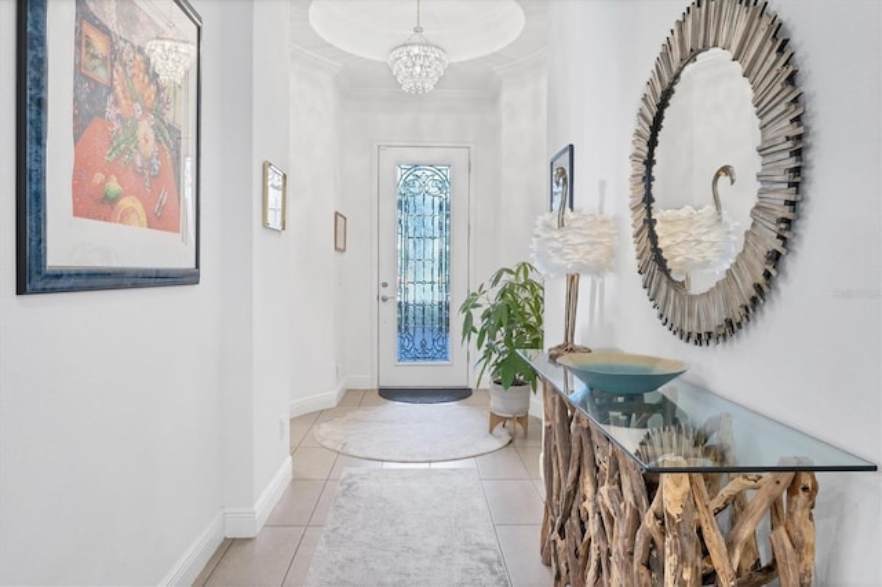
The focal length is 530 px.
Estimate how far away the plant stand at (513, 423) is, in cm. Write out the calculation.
Opposite edges: (488, 423), (528, 425)
Real size ≈ 28.7 cm
Apparent size = √((528 − 488)² + (425 − 423)²) = 40 px
Depth = focal length × real size ÷ apparent size = 530 × 28.7 ÷ 40 = 380.3 cm
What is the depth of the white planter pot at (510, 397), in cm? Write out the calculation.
Opposite edges: (490, 399), (530, 399)
Real size ≈ 28.5 cm
Apparent size = 530 − 490 = 40 px
Depth = focal length × real size ÷ apparent size = 530 × 28.5 ÷ 40 = 377.6 cm
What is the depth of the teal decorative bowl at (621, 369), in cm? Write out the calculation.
Opposite edges: (556, 358), (677, 377)
Real size ≈ 33.5 cm
Apparent size = √((677 − 556)² + (377 − 358)²) = 122 px
Depth = focal length × real size ÷ apparent size = 530 × 33.5 ÷ 122 = 145.5 cm
